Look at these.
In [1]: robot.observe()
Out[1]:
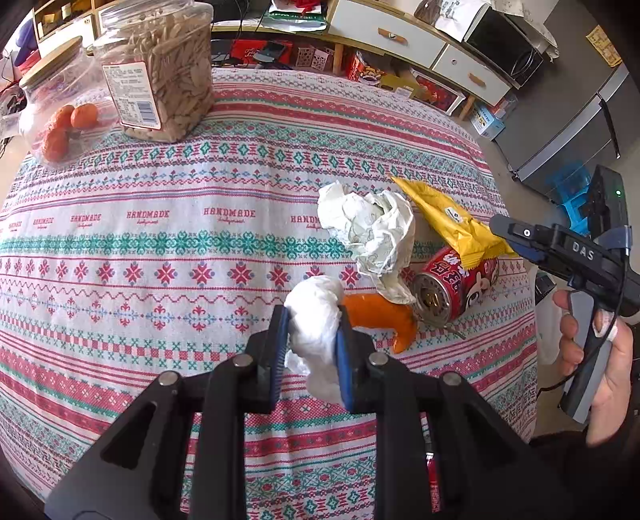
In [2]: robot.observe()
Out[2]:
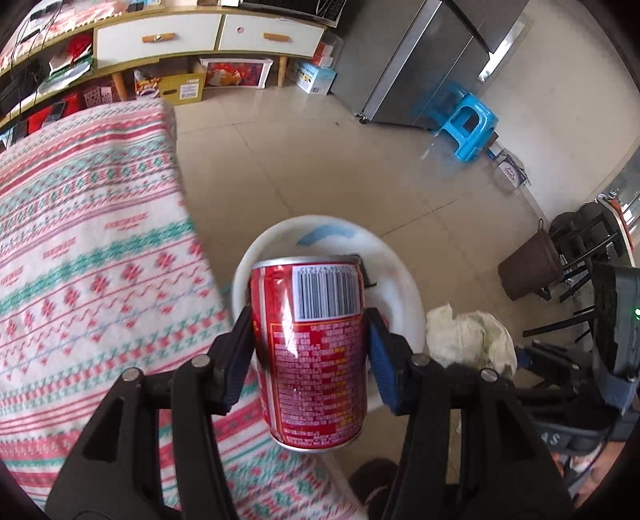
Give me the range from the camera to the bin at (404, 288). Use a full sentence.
In this image, the depth of the bin at (404, 288) is roughly 25.0 cm.

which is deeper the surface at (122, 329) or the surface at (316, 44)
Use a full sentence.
Ranking the surface at (122, 329) and the surface at (316, 44) by depth, the farther comes out as the surface at (316, 44).

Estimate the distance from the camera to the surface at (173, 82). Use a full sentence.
In this image, the depth of the surface at (173, 82) is roughly 64.2 cm.

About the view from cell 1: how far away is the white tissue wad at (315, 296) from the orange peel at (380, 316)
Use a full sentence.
Measured point to point, the orange peel at (380, 316) and the white tissue wad at (315, 296) are 7.5 cm apart.

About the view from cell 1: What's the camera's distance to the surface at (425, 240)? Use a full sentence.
Along the camera's viewing axis, the surface at (425, 240) is 22.5 cm out.

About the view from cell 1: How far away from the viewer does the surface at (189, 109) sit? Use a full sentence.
Seen from the camera, the surface at (189, 109) lies at a depth of 18.5 cm.

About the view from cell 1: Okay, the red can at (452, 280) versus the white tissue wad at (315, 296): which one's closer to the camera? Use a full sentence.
Between the red can at (452, 280) and the white tissue wad at (315, 296), the lens is nearest to the white tissue wad.

